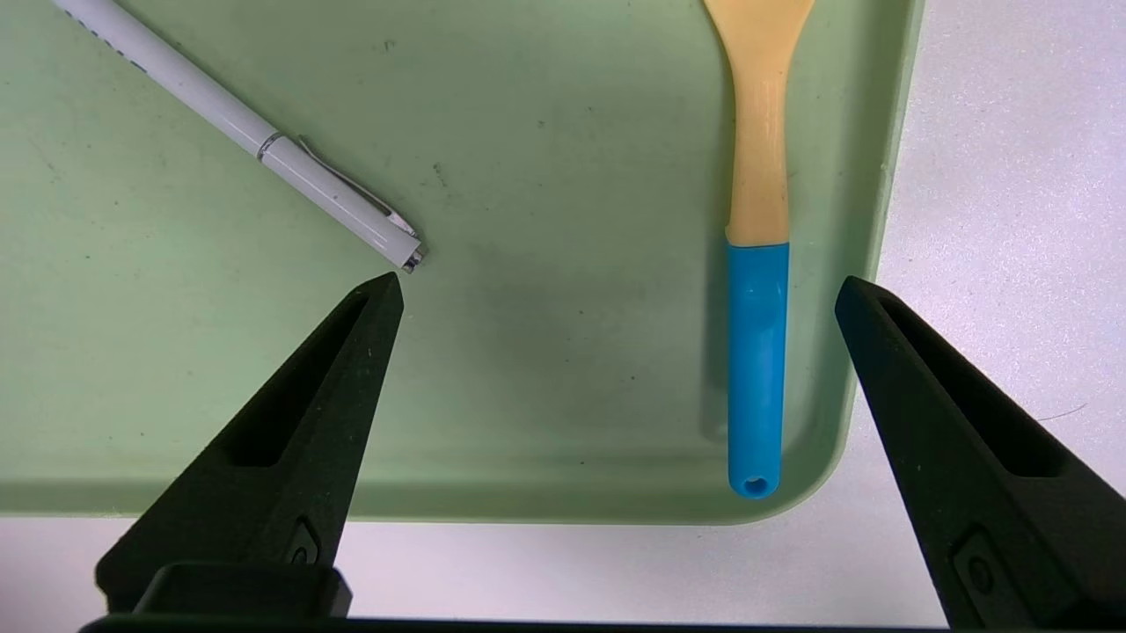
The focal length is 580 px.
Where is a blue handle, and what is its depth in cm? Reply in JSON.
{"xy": [756, 265], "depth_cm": 13.9}
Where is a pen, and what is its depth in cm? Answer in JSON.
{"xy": [349, 203], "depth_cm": 14.8}
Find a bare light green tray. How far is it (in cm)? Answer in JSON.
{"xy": [525, 115], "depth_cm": 14.2}
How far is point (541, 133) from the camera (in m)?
0.14
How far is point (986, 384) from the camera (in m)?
0.09
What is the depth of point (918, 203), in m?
0.15
